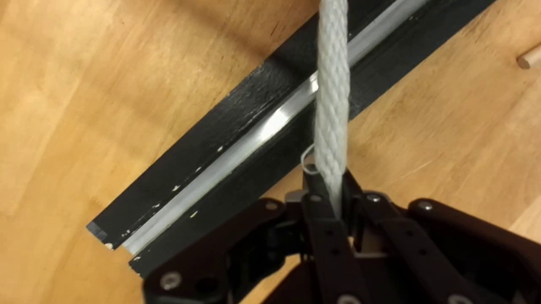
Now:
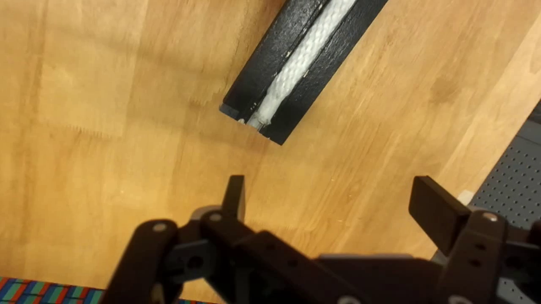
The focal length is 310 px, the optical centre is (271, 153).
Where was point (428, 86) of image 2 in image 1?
hidden
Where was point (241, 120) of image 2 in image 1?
[110, 244]
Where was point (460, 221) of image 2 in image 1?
on the gripper
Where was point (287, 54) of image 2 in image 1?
[174, 188]
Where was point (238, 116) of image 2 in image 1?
[106, 240]
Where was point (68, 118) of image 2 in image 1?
out of view
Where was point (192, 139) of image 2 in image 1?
[85, 239]
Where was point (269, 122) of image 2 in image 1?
[139, 257]
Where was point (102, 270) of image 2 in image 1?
out of view
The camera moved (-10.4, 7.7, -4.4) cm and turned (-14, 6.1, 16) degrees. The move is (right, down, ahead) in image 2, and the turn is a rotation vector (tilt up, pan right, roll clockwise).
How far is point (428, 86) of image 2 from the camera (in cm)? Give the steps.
Match in image 1: hidden, so can't triangulate
Depth: about 35.5 cm
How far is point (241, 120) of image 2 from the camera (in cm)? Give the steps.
Match in image 1: (110, 244)
Lens distortion: small
Without the rotation = (110, 244) rotated by (14, -6.1, -16) degrees = (99, 214)
Disparity in x = 99 - 241 = -142 px
Pixels from centre = 99 - 271 = -172 px
Depth = (focal length * move right - pixels from centre * move ahead) / disparity = (310 * (-10.4) - (-172) * (-4.4)) / (-142) = (-3224 - 756.8) / (-142) = -3980.8 / (-142) = 28.0 cm
